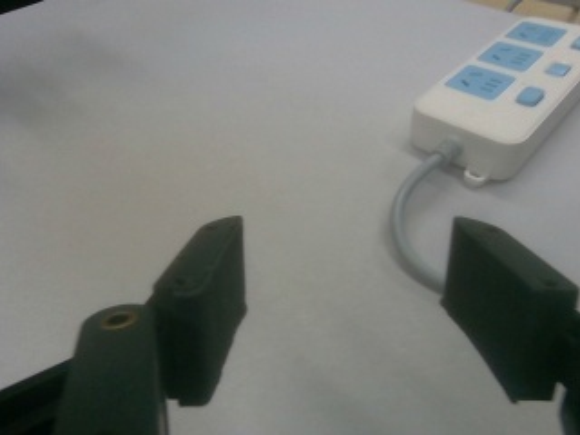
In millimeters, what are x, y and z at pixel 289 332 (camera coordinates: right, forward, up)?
(0, 184, -54)

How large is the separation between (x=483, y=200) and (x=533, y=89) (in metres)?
0.078

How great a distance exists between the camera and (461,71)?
0.843 ft

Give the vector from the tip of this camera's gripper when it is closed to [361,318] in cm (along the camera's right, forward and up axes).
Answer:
(1.9, 7.3, -4.1)

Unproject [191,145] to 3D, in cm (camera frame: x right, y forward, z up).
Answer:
(-6.9, 28.3, 5.1)

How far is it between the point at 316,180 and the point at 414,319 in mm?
106

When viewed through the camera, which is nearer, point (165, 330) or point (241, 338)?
point (165, 330)

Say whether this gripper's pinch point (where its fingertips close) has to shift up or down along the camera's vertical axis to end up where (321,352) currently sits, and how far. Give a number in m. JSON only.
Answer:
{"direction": "down", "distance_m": 0.054}

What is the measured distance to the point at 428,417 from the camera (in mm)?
153

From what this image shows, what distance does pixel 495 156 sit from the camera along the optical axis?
215 mm

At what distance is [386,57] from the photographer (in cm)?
33.7

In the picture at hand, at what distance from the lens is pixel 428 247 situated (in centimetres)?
20.6

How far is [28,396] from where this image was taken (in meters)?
0.064

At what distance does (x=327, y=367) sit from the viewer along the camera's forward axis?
17.1 centimetres

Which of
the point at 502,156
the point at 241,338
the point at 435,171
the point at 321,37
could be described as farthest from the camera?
the point at 321,37

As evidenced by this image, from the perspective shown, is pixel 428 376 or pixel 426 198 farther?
pixel 426 198

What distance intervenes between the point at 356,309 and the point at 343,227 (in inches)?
1.99

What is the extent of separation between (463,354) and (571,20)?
0.400 meters

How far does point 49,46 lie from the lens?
1.349ft

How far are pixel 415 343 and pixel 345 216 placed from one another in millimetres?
81

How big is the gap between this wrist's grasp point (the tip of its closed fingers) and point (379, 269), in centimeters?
9.7

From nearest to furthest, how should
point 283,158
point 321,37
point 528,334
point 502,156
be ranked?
point 528,334 → point 502,156 → point 283,158 → point 321,37

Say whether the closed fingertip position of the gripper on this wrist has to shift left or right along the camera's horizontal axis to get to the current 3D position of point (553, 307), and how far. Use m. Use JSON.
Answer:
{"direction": "right", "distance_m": 0.031}

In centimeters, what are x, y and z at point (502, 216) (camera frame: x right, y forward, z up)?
(11.9, 21.3, 0.1)

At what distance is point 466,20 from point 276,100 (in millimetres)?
213

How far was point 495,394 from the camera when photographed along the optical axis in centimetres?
15.6

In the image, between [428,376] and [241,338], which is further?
[241,338]
